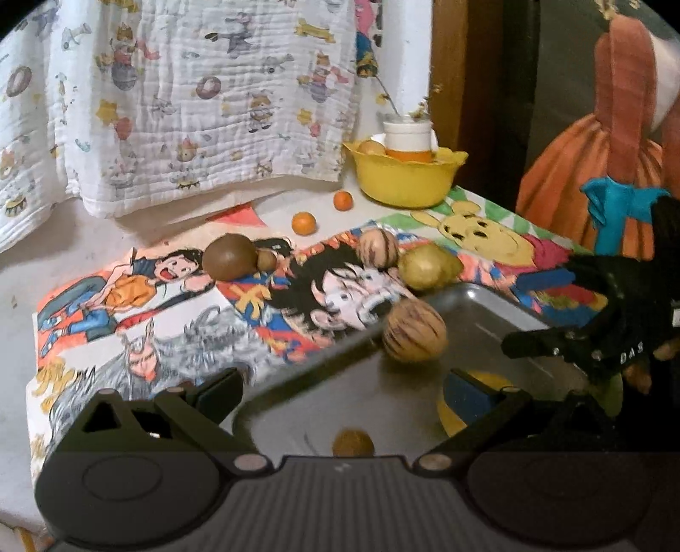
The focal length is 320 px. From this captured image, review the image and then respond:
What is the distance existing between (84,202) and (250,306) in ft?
0.801

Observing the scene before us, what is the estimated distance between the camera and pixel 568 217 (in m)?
0.630

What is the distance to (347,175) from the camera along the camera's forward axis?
60.3 centimetres

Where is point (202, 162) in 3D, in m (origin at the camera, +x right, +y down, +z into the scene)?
(-0.196, -0.183, 0.379)

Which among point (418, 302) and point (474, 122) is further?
point (474, 122)

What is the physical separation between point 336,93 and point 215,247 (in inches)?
13.18

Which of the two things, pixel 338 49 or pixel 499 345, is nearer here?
pixel 499 345

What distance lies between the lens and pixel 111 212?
0.931 ft

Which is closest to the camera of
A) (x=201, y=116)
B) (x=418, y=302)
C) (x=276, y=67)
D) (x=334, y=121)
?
(x=418, y=302)

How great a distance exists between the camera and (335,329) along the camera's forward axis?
0.304 meters

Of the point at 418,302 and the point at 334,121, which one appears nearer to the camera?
the point at 418,302

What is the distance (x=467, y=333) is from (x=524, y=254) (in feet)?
0.782

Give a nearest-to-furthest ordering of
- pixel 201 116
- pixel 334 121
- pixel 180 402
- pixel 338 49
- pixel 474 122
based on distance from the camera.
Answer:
1. pixel 180 402
2. pixel 201 116
3. pixel 338 49
4. pixel 334 121
5. pixel 474 122

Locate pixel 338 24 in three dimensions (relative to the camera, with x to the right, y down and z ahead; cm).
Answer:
(-0.7, -43.9, 37.3)

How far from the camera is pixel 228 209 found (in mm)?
471

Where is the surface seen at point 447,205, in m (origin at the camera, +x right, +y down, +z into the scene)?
(0.199, -0.169, 0.564)

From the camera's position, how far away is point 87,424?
0.063 metres

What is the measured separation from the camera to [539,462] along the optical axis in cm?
5.1

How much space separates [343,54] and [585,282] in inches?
19.04

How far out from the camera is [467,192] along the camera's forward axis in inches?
23.62

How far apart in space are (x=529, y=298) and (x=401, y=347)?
0.619ft

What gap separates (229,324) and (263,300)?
0.162ft

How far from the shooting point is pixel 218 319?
0.305m
